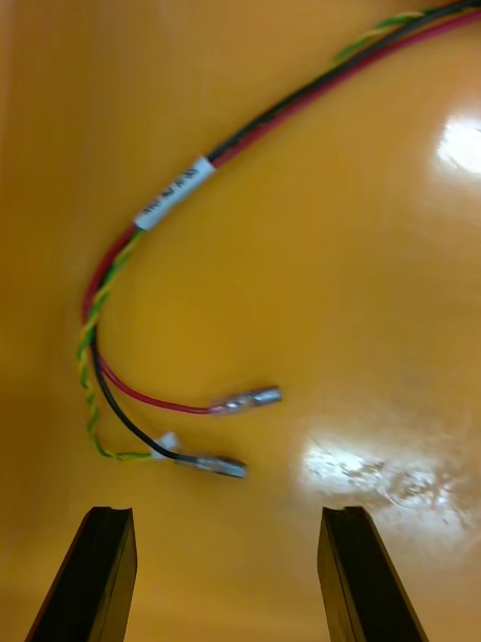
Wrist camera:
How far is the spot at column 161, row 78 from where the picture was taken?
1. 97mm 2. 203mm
1
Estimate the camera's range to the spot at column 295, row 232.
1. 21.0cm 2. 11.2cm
2
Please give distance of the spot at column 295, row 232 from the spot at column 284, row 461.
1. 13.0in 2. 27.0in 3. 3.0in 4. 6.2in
3
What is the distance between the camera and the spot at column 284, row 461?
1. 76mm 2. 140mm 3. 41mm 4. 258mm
2
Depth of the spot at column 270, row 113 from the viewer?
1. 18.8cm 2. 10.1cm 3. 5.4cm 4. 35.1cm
2
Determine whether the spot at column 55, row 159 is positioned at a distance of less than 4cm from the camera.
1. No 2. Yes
1
